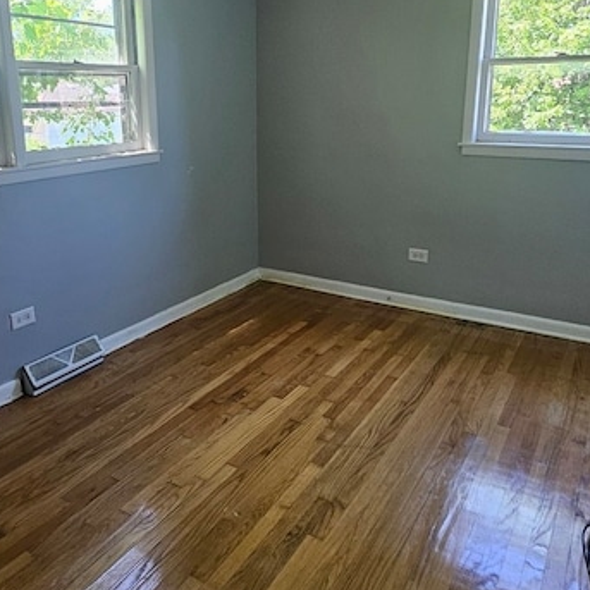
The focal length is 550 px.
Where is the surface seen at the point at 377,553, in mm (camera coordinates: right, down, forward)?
(263, 842, 1987)

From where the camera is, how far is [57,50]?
8.83ft

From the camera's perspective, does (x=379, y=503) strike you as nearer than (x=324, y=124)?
Yes

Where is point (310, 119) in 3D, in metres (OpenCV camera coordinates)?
(0.11, -1.33, 4.00)

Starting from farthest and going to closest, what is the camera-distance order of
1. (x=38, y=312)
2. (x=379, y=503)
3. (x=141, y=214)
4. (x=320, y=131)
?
(x=320, y=131) > (x=141, y=214) > (x=38, y=312) > (x=379, y=503)

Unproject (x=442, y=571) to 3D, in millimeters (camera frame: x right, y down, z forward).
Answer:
(460, 865, 1928)

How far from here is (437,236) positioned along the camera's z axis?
12.5ft

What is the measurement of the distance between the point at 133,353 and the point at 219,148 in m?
1.60

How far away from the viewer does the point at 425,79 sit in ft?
11.6

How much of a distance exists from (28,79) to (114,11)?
76cm

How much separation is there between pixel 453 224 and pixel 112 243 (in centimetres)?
223

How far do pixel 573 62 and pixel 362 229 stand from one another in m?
1.68

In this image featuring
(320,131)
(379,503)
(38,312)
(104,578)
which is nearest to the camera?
(104,578)

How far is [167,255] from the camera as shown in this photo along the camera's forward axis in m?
3.66

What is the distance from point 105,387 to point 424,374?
1.72m

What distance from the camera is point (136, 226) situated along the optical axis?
3.36 metres

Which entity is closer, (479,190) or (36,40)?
(36,40)

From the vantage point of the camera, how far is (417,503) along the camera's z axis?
7.27 ft

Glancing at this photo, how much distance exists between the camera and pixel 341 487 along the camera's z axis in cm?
228

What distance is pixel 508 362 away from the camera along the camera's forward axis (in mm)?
3304

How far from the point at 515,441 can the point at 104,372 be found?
6.90 ft

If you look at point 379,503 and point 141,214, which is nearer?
point 379,503

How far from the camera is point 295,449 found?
2492mm
